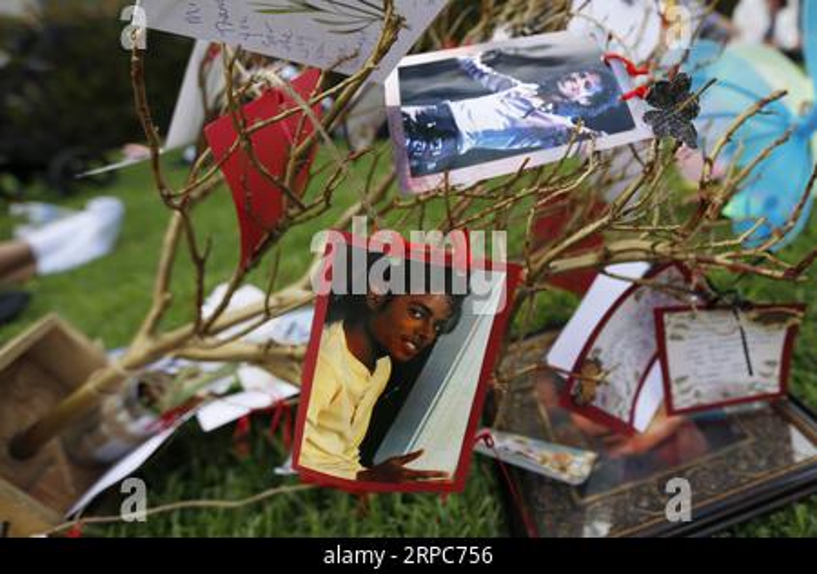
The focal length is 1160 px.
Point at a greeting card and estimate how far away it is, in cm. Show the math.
Pixel: (725, 355)
Endpoints: (661, 367), (794, 340)
Span in the image = sqrt((794 - 661)^2 + (367 - 340)^2) = 136 px
Real span ≈ 10.5 cm
Distance from the camera = focal length * real span / span in the image = 1160 * 10.5 / 136 = 89.6 cm
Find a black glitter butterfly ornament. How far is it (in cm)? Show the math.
Pixel: (674, 109)
Endpoints: (667, 80), (681, 142)
Span in the image = sqrt((681 - 667)^2 + (142 - 80)^2) = 64 px
Real span ≈ 3.9 cm
Distance from the camera = focal length * real span / span in the image = 1160 * 3.9 / 64 = 70.7 cm
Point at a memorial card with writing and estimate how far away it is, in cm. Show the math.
Pixel: (618, 346)
Endpoints: (596, 420), (641, 264)
Span in the image = sqrt((641 - 596)^2 + (420 - 264)^2) = 162 px
Real span ≈ 12.4 cm
Distance from the camera = focal length * real span / span in the image = 1160 * 12.4 / 162 = 88.8 cm
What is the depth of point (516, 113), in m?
0.753
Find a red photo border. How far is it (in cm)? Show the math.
Pixel: (478, 395)
Endpoints: (356, 491), (445, 253)
Span in the image = sqrt((445 - 356)^2 + (491 - 253)^2) = 254 px
Real span ≈ 15.1 cm
Distance from the camera = focal length * real span / span in the image = 1160 * 15.1 / 254 = 69.0 cm
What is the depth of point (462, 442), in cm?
74.4
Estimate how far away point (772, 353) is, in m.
0.909
